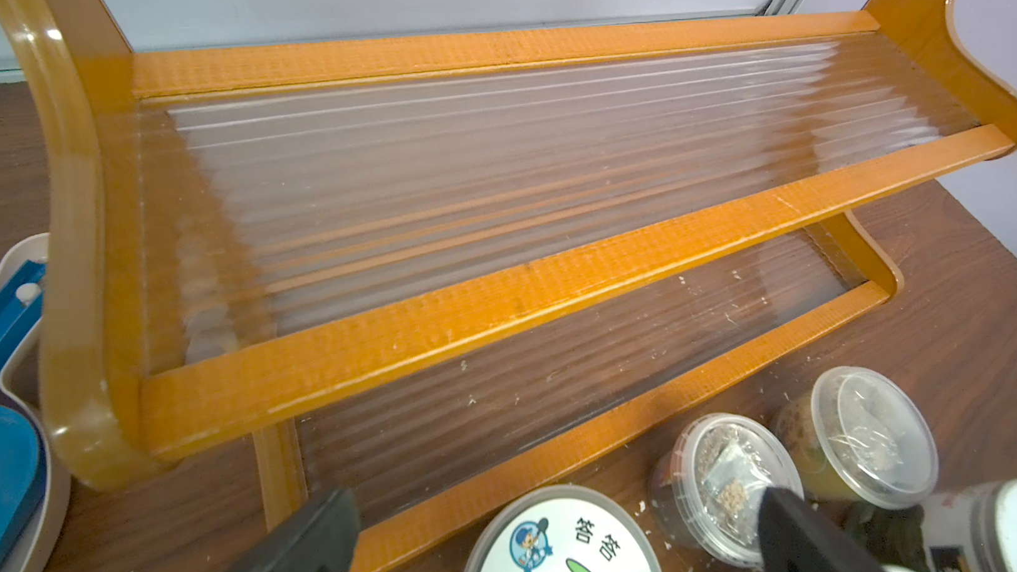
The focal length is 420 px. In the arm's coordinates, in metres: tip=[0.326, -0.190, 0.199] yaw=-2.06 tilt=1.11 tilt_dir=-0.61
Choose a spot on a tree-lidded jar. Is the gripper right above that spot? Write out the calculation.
Tree-lidded jar: pixel (562, 558)
Spot straight below the gripper: (497, 523)
Error right in the image ≈ 0.026 m
Error up in the image ≈ -0.011 m
Image right, in the arm's axes = (cos(yaw), sin(yaw)) = (cos(-2.06), sin(-2.06)) = (-0.470, -0.883)
Image up, in the arm's axes = (-sin(yaw), cos(yaw)) = (0.883, -0.470)
Move = error right · image right + error up · image up = 0.026 · (-0.470, -0.883) + (-0.011) · (0.883, -0.470) = (-0.022, -0.018) m
Goal = tip + move = (0.326, -0.190) + (-0.022, -0.018) = (0.304, -0.208) m
Distance to move = √((-0.022)² + (-0.018)²) = 0.028 m
Lined up (within 0.02 m)? 0.028 ≥ 0.02, so no
